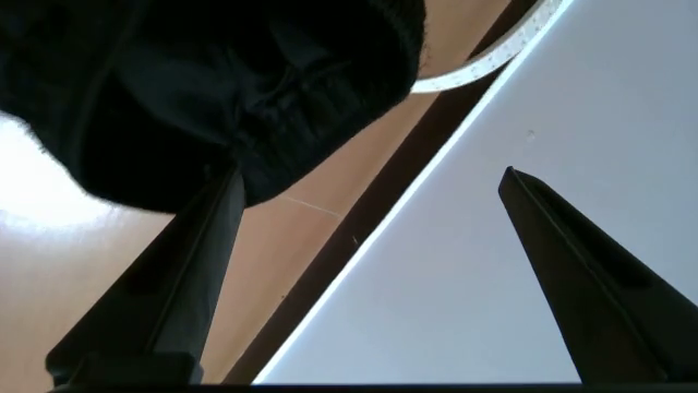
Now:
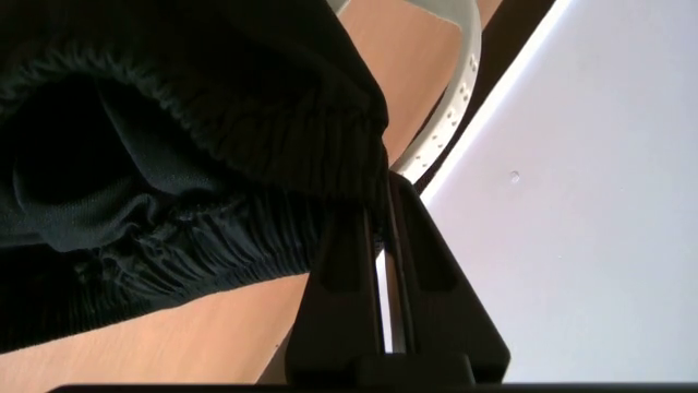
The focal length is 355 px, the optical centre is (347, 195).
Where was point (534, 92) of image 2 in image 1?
[562, 59]
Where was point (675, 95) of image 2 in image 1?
out of view
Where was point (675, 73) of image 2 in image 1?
out of view
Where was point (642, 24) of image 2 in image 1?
out of view
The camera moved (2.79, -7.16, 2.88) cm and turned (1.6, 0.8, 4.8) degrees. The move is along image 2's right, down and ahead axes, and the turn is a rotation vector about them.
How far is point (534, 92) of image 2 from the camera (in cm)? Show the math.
In image 1: (562, 59)
Lens distortion: small
Without the rotation = (562, 59) rotated by (-1.6, -0.8, -4.8) degrees = (542, 54)
Parallax in y = 54 − 92 = -38 px
Pixels from centre = 54 − 195 = -141 px
Depth = (focal length × move down − pixels from centre × move ahead) ÷ parallax = (355 × (-7.16) − (-141) × 2.88) ÷ (-38) = (-2541.8 − (-406.08)) ÷ (-38) = -2135.72 ÷ (-38) = 56.2 cm
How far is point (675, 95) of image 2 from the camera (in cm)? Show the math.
In image 1: out of view, so can't triangulate
Depth ≈ 41.3 cm
